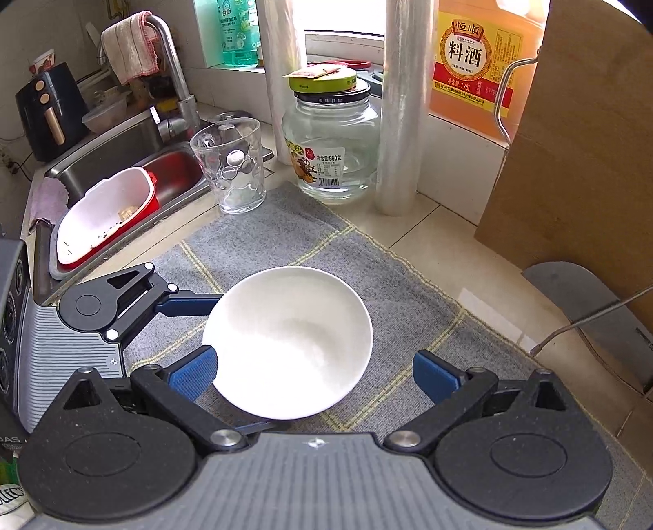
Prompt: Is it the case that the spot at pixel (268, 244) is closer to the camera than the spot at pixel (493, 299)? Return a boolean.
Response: False

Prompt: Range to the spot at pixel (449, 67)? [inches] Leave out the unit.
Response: 9.0

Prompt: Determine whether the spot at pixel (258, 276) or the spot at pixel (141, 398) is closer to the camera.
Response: spot at pixel (141, 398)

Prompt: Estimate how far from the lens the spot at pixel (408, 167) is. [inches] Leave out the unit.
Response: 11.3

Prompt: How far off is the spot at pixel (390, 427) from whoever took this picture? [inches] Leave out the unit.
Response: 7.8

